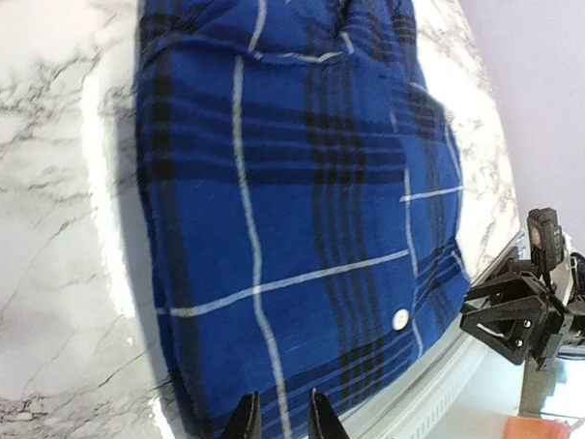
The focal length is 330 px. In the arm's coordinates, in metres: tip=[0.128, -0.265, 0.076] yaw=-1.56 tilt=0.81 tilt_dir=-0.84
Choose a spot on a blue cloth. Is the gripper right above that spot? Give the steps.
Blue cloth: at (300, 186)
Spot straight below the gripper: (235, 380)
Error right in the picture: about 0.038 m
Error up in the picture: about 0.081 m
Picture right, in the arm's axes = (cos(yaw), sin(yaw)) = (cos(-1.56), sin(-1.56)) = (0.011, -1.000)
Picture up, in the arm's axes = (-sin(yaw), cos(yaw)) = (1.000, 0.011)
Move = error right * picture right + error up * picture up = 0.038 * (0.011, -1.000) + 0.081 * (1.000, 0.011) = (0.081, -0.037) m
Target = tip + move = (0.128, -0.265) + (0.081, -0.037) = (0.209, -0.302) m
Distance to move = sqrt(0.081^2 + (-0.037)^2) = 0.089 m
Lined up (within 0.02 m)? 0.089 >= 0.02, so no
